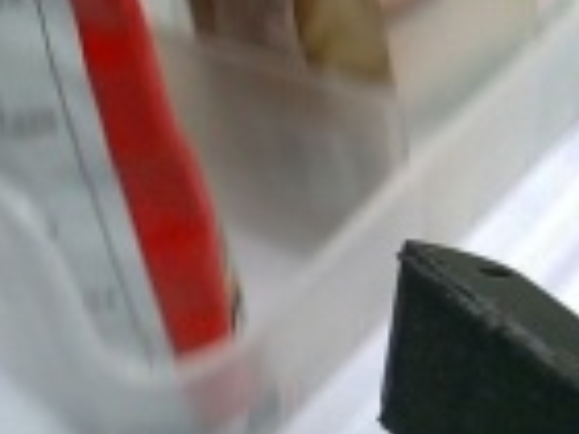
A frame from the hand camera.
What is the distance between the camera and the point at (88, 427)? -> 21.4 centimetres
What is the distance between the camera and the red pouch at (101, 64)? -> 13.1 centimetres
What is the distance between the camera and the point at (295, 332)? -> 19.2 centimetres
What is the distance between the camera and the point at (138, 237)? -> 15.3 centimetres
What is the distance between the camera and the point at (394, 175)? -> 21.5 centimetres
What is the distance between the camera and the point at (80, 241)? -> 15.2 centimetres
